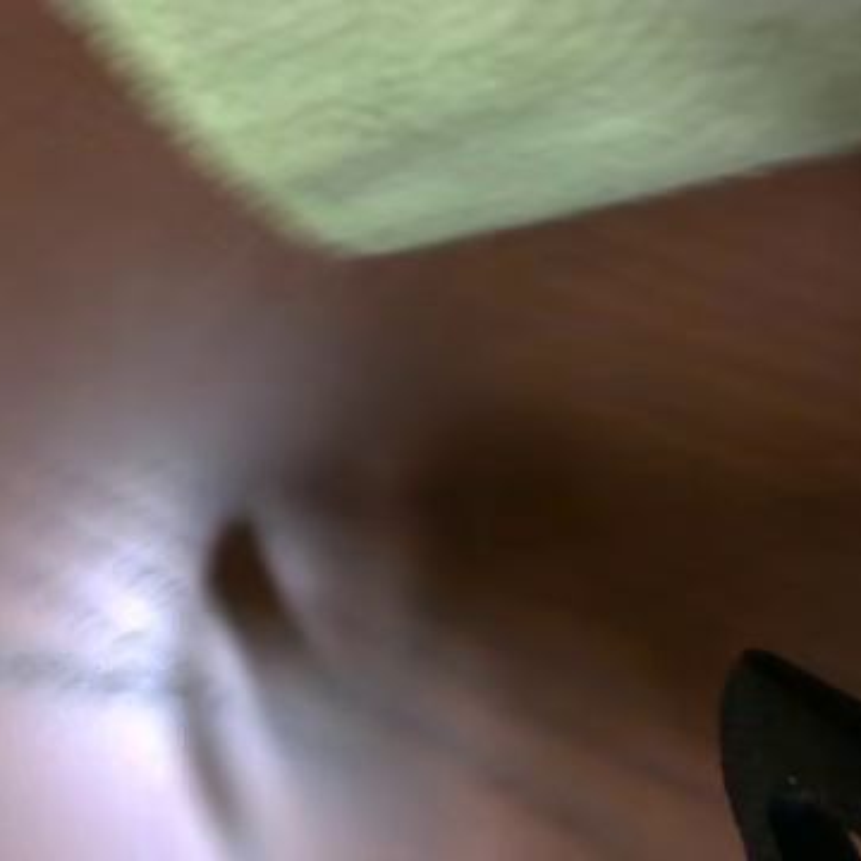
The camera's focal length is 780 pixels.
1. Fingertips to the cloth at column 407, row 120: how far? I need it in millimetres.
88
